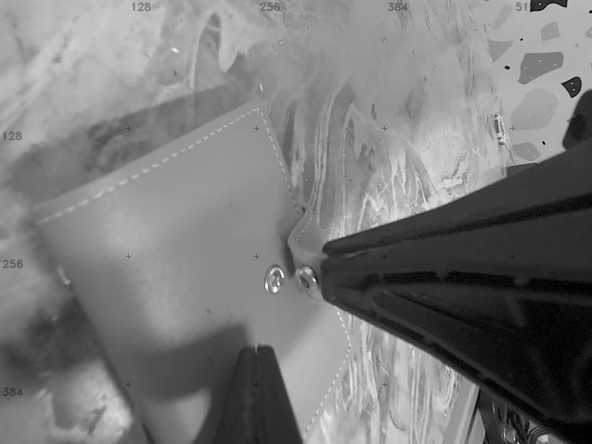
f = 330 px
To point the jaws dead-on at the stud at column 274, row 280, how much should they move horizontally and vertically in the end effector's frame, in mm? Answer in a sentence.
Relative to where the gripper currently aims, the stud at column 274, row 280 lies 7 mm to the right and 14 mm up.
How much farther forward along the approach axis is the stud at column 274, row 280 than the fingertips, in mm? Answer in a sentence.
Depth-wise, along the approach, the stud at column 274, row 280 lies in front of the fingers by 20 mm.
